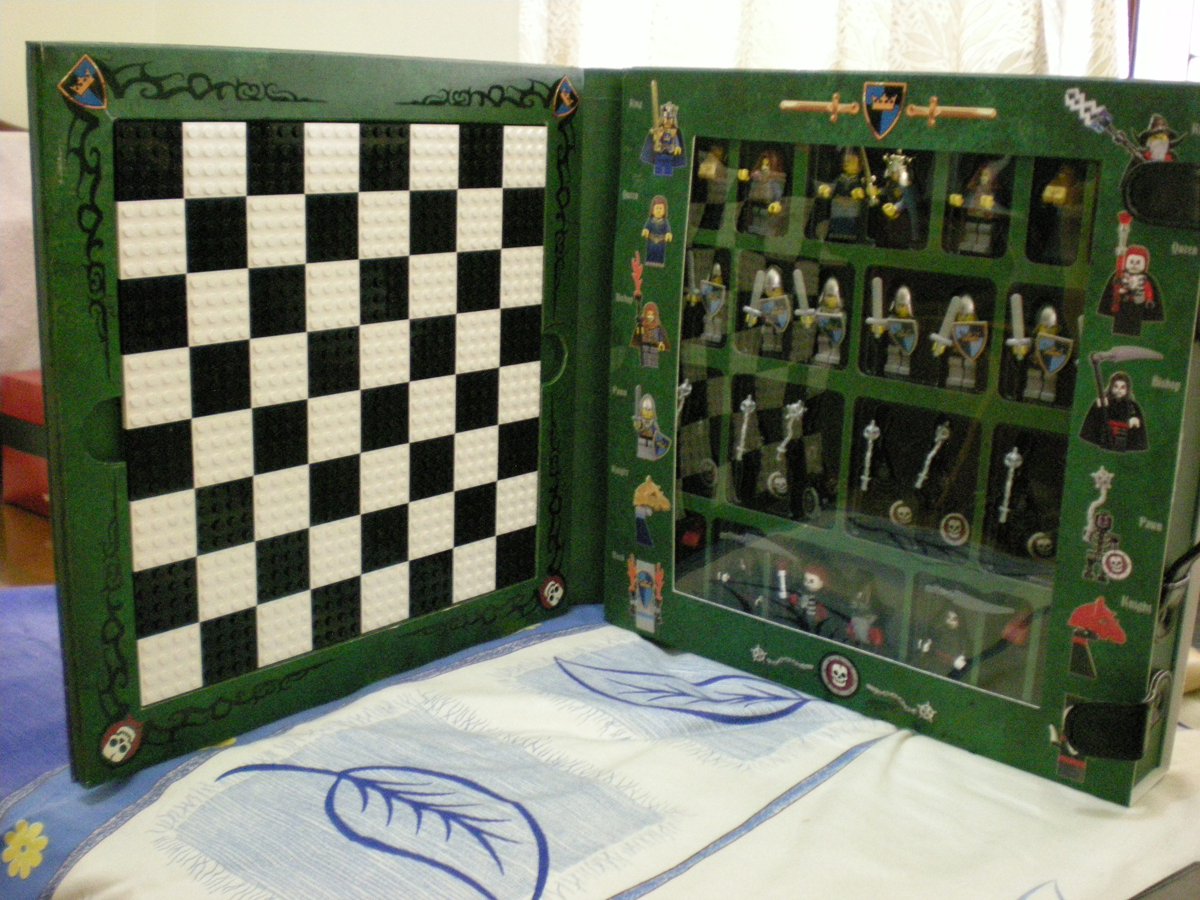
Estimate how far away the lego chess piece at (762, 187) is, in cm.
66.6
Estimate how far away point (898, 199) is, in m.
0.610
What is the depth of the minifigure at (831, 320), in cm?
66.0
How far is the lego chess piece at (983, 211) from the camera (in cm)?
59.8
